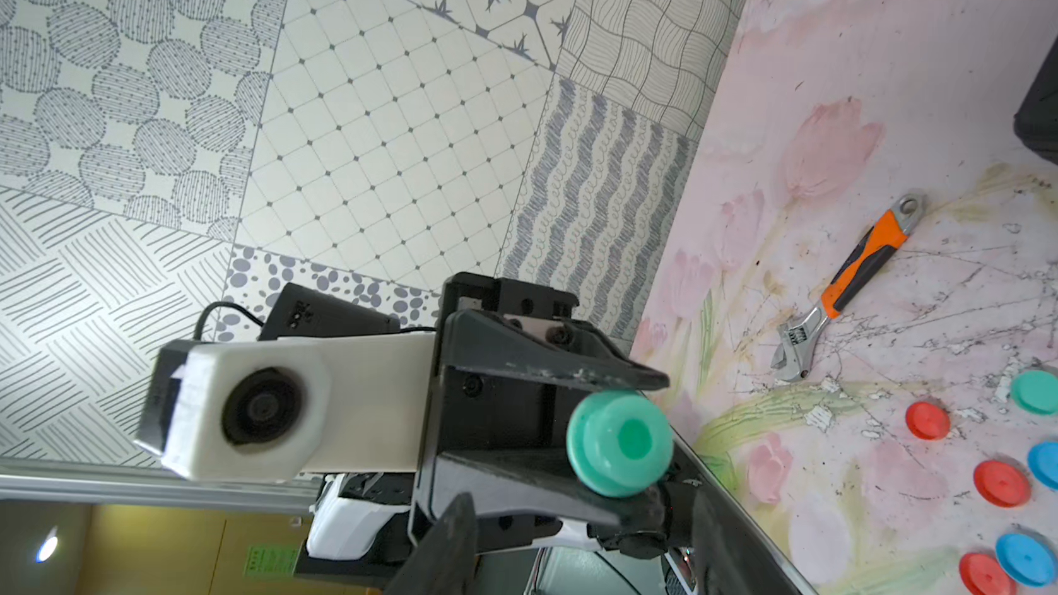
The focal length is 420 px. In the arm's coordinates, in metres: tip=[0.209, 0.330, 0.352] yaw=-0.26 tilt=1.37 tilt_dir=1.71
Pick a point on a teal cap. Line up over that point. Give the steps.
Teal cap: at (620, 432)
Spot straight below the gripper: (611, 515)
Offset right in the image ≈ 0.013 m
Offset up in the image ≈ 0.013 m
Image right, in the arm's axes = (cos(yaw), sin(yaw)) = (cos(-0.26), sin(-0.26)) = (0.966, -0.257)
Image up, in the arm's axes = (-sin(yaw), cos(yaw)) = (0.257, 0.966)
Move = offset right × image right + offset up × image up = 0.013 × (0.966, -0.257) + 0.013 × (0.257, 0.966) = (0.016, 0.009) m
New position = tip + move = (0.209, 0.330) + (0.016, 0.009) = (0.225, 0.339) m
Distance to move = √(0.016² + 0.009²) = 0.018 m
Already lined up (within 0.02 m)? 0.018 < 0.02, so yes
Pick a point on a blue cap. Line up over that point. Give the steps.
Blue cap: at (1024, 556)
Spot straight below the gripper: (611, 515)
Offset right in the image ≈ -0.050 m (measured parallel to the ground, though from here the point appears right of the landing spot)
Offset up in the image ≈ 0.016 m (measured parallel to the ground, though from here the point appears below the landing spot)
Image right, in the arm's axes = (cos(yaw), sin(yaw)) = (cos(-0.26), sin(-0.26)) = (0.966, -0.257)
Image up, in the arm's axes = (-sin(yaw), cos(yaw)) = (0.257, 0.966)
Move = offset right × image right + offset up × image up = -0.050 × (0.966, -0.257) + 0.016 × (0.257, 0.966) = (-0.044, 0.028) m
New position = tip + move = (0.209, 0.330) + (-0.044, 0.028) = (0.165, 0.358) m
Distance to move = √((-0.044)² + 0.028²) = 0.052 m
Already lined up (within 0.02 m)? 0.052 ≥ 0.02, so no
